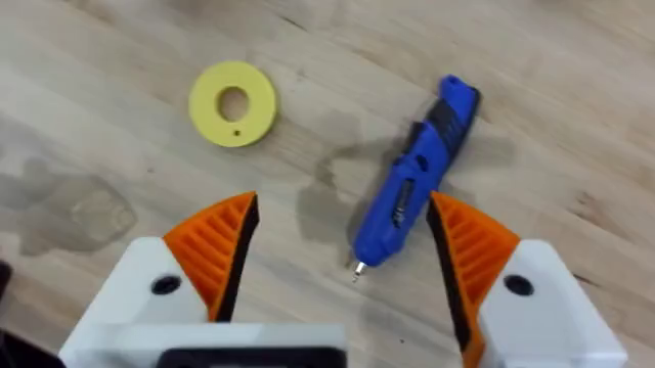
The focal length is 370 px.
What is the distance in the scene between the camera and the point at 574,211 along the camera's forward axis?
0.396m

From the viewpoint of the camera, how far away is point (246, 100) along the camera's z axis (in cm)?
39.6

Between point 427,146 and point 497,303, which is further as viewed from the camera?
point 427,146

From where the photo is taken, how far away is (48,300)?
42.6 centimetres

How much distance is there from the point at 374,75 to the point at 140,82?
250 millimetres

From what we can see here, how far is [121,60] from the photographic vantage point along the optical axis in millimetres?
401

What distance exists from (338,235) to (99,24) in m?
0.342

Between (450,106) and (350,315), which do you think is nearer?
(450,106)

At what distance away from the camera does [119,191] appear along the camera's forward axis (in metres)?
0.412

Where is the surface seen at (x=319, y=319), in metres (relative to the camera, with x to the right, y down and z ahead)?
(-0.014, 0.157, 0.415)

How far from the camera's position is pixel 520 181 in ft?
1.298

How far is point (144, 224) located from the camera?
415 millimetres

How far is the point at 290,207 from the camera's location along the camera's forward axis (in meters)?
0.407

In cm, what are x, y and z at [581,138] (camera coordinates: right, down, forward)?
(26.0, -4.1, 39.0)

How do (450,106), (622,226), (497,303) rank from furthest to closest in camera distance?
(622,226), (450,106), (497,303)

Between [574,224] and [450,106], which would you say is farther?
[574,224]

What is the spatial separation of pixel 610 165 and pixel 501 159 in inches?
4.41

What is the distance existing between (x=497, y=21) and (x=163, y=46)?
1.151 ft

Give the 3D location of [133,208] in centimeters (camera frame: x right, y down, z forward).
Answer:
(-21.9, 3.3, 41.3)

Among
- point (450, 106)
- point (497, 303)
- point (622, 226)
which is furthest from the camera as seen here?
point (622, 226)

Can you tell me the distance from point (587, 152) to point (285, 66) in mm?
330

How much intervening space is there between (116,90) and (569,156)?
487mm

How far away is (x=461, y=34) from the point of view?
1.266 ft
